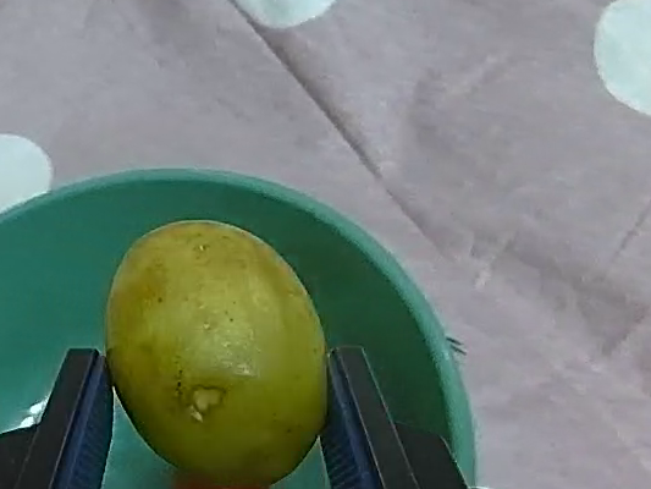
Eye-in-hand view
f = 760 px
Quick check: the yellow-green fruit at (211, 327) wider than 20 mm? yes
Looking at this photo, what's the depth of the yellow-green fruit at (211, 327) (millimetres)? roughly 104 mm
